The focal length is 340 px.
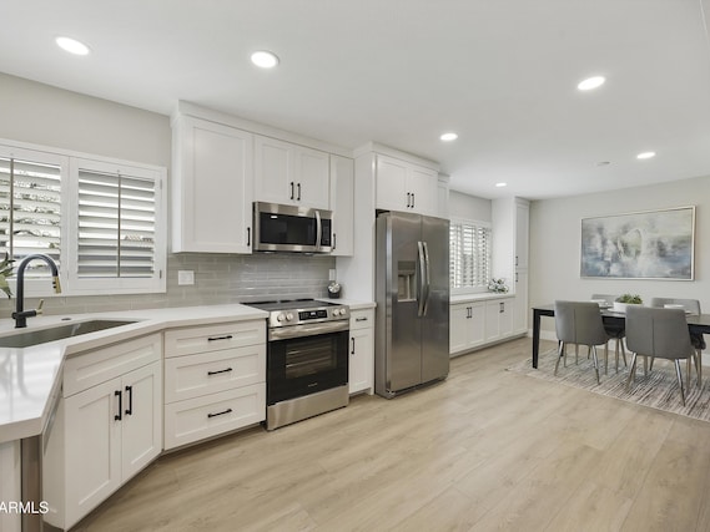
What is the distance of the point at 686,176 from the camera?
443 cm

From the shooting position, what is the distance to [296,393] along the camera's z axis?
2707 millimetres

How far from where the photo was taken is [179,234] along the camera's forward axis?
260 centimetres

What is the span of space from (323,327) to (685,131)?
365 centimetres

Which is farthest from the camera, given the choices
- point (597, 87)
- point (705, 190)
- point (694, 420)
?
point (705, 190)

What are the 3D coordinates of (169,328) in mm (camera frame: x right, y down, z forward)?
(-1201, 404, 2179)

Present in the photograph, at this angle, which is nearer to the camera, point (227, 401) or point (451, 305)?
point (227, 401)

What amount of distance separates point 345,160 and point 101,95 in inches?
79.6

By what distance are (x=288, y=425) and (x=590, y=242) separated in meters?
5.34

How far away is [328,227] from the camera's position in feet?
10.6

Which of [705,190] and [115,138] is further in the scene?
[705,190]

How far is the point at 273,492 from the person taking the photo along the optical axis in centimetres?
191

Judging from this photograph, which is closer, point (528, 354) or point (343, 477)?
point (343, 477)

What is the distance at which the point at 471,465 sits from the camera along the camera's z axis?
2164mm

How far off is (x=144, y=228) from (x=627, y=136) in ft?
14.2

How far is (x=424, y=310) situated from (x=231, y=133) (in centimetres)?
241

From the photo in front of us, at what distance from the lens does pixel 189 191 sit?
2.56 m

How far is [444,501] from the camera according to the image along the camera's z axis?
183cm

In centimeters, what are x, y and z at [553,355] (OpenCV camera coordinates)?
(285, 129, 479)

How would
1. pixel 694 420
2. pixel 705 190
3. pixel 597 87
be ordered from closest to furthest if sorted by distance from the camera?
pixel 597 87 < pixel 694 420 < pixel 705 190

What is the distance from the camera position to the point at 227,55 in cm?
199

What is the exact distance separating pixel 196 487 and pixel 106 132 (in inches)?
100

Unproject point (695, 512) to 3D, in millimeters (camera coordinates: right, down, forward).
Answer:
(1783, 1293, 1737)
